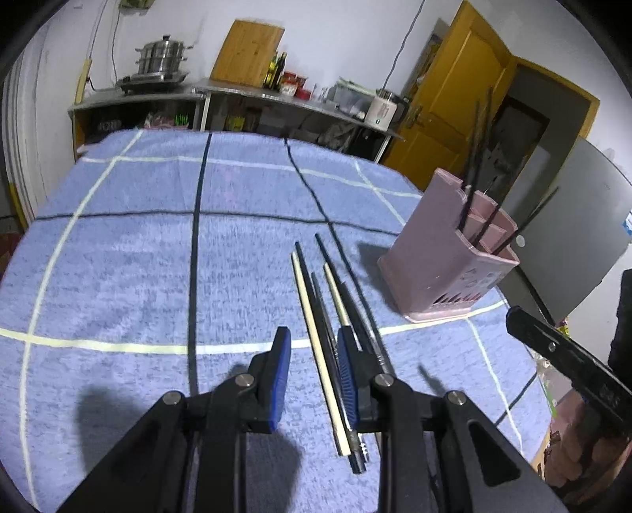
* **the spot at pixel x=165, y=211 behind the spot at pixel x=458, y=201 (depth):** 5 cm.
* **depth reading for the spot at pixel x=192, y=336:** 16 cm.
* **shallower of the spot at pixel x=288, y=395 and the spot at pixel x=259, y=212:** The spot at pixel x=288, y=395.
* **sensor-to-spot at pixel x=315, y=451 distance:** 13 cm.
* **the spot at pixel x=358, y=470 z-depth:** 13 cm.
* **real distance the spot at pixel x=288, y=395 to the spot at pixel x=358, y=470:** 8 cm.
